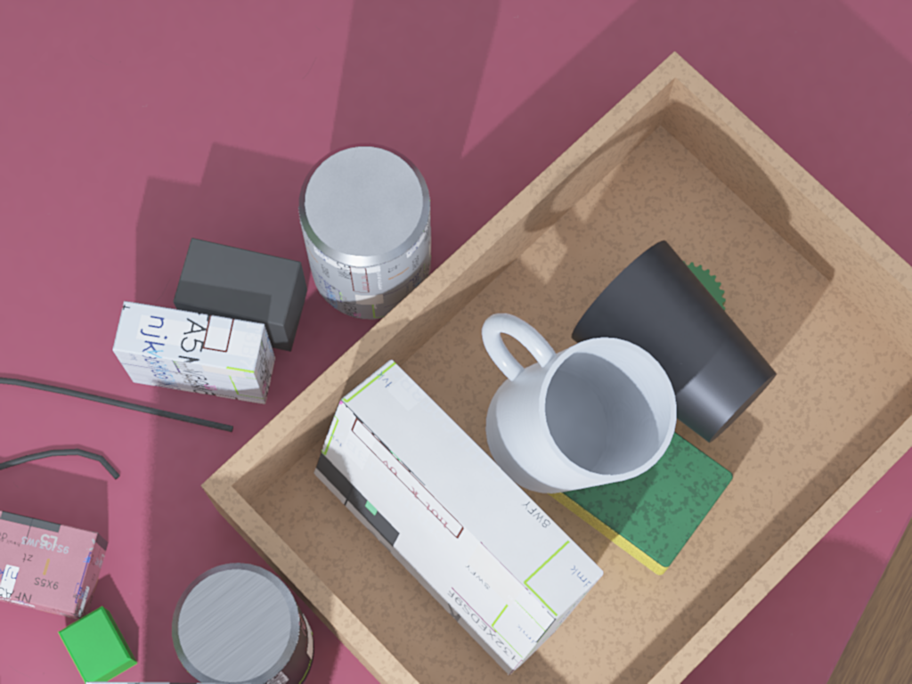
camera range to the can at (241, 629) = 902mm
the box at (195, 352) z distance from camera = 995mm
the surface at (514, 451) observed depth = 956mm
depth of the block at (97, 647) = 994mm
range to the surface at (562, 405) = 1009mm
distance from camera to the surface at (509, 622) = 961mm
